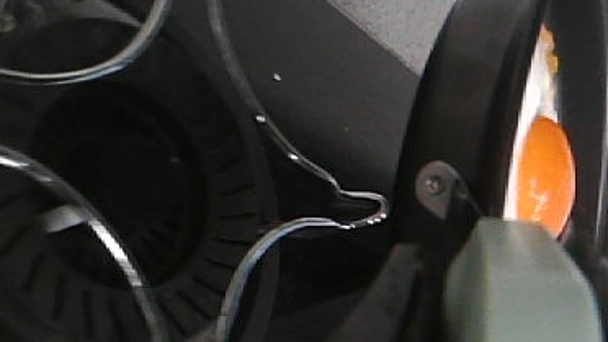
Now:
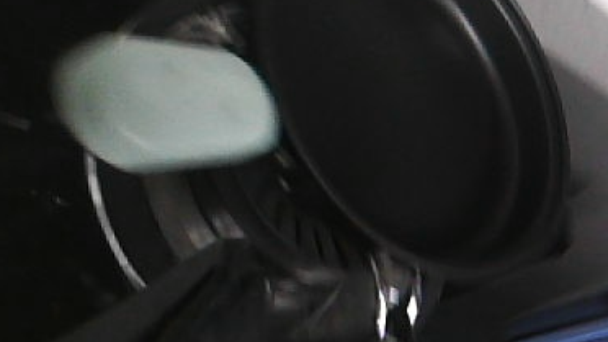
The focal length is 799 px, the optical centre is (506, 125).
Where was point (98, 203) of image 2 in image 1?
out of view
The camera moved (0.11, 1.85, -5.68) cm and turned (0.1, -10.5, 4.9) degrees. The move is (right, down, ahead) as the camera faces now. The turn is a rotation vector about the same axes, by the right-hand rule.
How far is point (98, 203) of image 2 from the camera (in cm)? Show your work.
Same point in image 1: out of view, so can't triangulate
Depth ≈ 26.9 cm
